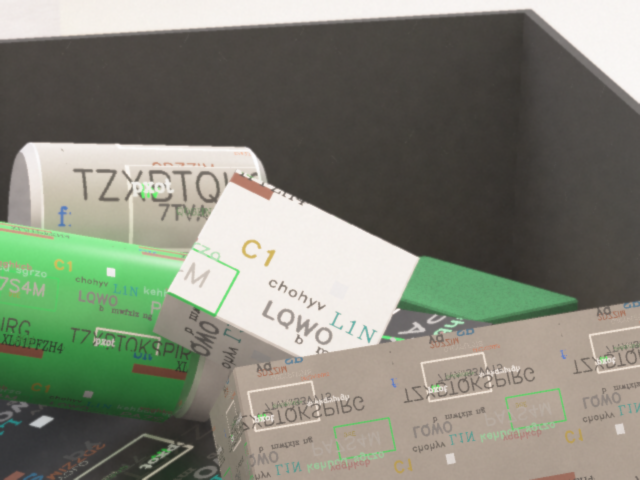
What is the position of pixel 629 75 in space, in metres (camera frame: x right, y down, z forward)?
(0.478, -0.254, 3.663)

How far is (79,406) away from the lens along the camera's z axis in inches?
38.33

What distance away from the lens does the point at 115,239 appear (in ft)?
3.470

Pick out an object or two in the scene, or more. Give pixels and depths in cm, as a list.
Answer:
- box [280,281]: 94.6 cm

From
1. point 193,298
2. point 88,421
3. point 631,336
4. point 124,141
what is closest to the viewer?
point 631,336

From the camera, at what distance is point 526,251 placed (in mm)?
1290

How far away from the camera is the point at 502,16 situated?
4.133 ft

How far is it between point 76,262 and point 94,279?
0.010m

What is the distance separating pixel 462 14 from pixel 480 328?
0.471 meters

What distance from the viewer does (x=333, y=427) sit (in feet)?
2.602

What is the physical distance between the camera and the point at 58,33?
285.1 cm

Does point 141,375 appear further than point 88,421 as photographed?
No

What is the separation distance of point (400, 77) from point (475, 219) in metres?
0.096

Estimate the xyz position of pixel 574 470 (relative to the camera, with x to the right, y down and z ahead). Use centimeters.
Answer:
(8.6, 7.8, 80.2)

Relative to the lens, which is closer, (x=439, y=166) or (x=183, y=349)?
(x=183, y=349)

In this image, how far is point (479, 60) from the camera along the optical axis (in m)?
1.266

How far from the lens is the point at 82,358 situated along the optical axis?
0.953 m

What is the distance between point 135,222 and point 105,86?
0.178 meters
